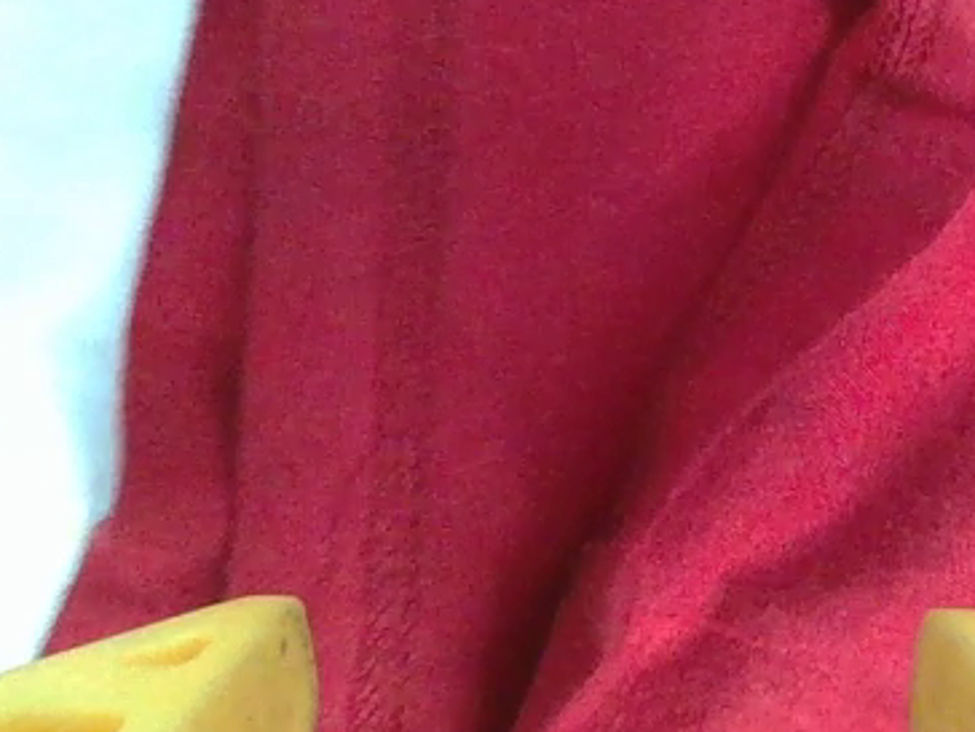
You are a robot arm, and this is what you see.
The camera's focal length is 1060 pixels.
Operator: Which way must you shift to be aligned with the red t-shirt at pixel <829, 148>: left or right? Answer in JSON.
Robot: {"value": "right"}
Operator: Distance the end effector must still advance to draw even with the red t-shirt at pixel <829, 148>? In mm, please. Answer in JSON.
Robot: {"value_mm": 82}
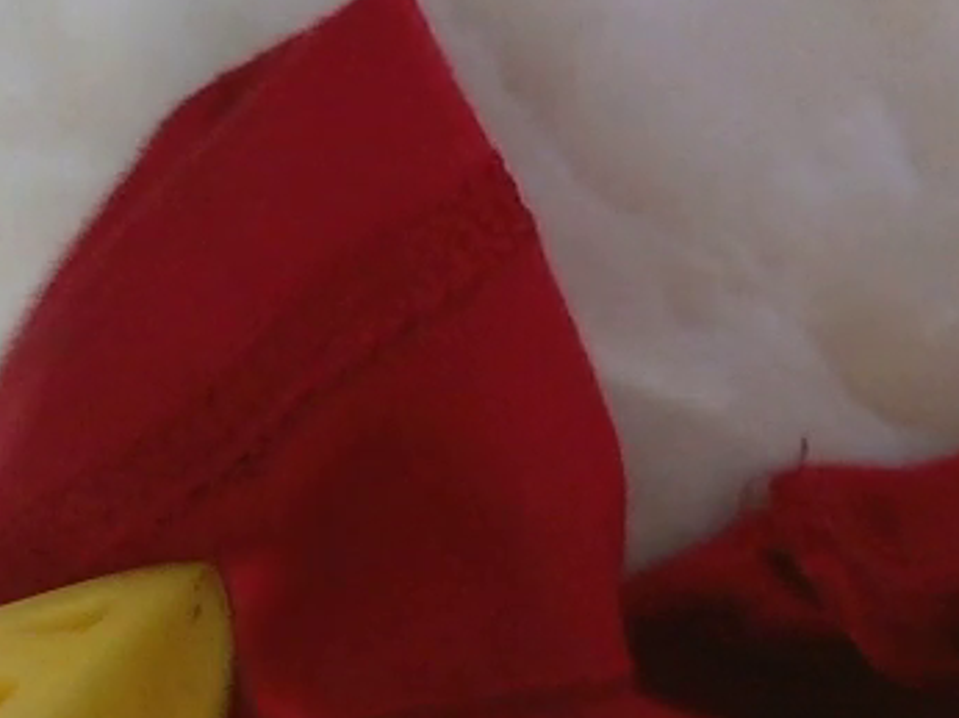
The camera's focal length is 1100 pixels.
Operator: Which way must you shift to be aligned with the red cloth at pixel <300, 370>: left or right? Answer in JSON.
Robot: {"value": "left"}
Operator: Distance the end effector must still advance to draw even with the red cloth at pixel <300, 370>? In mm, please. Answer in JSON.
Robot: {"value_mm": 8}
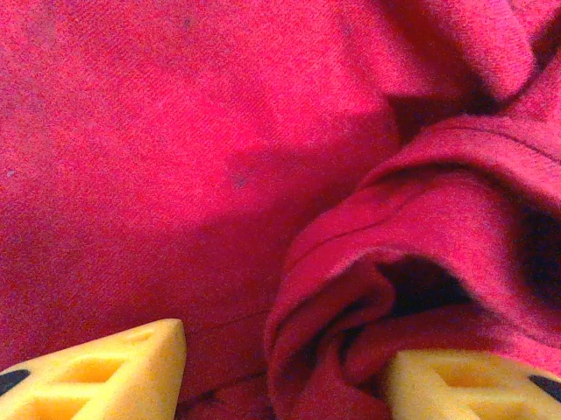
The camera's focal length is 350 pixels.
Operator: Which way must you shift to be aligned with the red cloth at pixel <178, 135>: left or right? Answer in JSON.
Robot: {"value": "left"}
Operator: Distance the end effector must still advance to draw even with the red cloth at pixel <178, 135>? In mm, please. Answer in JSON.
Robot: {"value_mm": 14}
